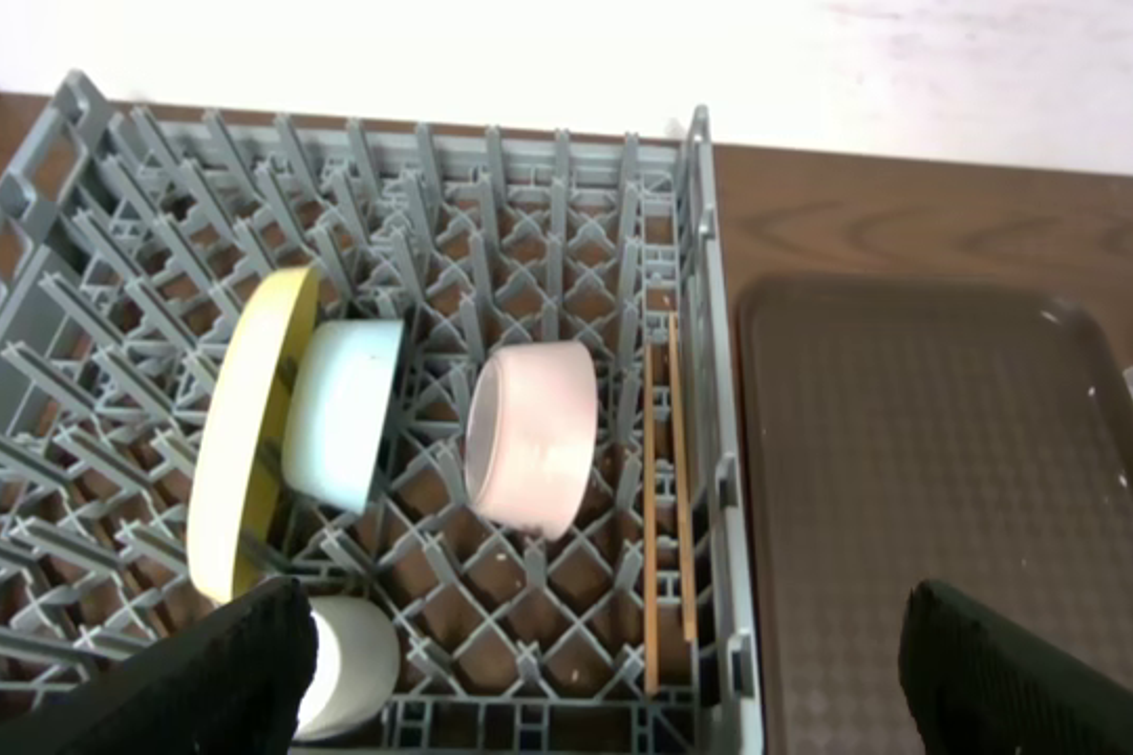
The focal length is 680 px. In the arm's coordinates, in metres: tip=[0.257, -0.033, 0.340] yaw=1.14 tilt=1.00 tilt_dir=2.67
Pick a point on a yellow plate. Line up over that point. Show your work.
Yellow plate: at (238, 481)
Going straight down, the gripper lands at: (554, 744)
Gap right in the image: about -0.140 m
Gap up in the image: about 0.090 m
Image right, in the arm's axes = (cos(yaw), sin(yaw)) = (cos(1.14), sin(1.14)) = (0.418, 0.909)
Image up, in the arm's axes = (-sin(yaw), cos(yaw)) = (-0.909, 0.418)
Move = gap right * image right + gap up * image up = -0.140 * (0.418, 0.909) + 0.090 * (-0.909, 0.418) = (-0.140, -0.090) m
Target = tip + move = (0.257, -0.033) + (-0.140, -0.090) = (0.117, -0.123) m
Distance to move = sqrt((-0.140)^2 + (-0.090)^2) = 0.166 m
Lined up before moving (within 0.02 m)? 0.166 >= 0.02, so no
